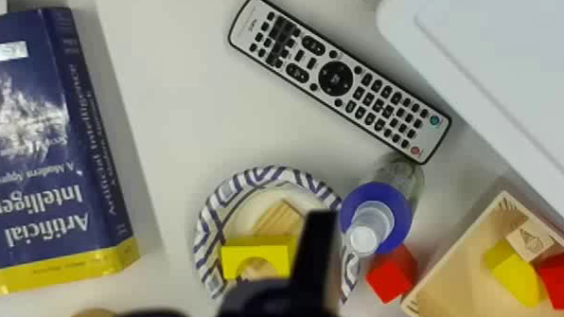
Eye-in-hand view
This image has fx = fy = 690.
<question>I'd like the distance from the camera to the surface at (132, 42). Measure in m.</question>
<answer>Around 0.666 m</answer>
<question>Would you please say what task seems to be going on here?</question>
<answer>The gripper appears to be picking up or placing blocks at the patterned plate.</answer>
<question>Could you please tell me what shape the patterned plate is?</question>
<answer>Round, like a circle</answer>
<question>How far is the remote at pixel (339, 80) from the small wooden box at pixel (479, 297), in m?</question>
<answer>Around 0.238 m</answer>
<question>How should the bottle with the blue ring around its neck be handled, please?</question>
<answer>Please grip it gently around its side and keep it upright so it doesn't tip over.</answer>
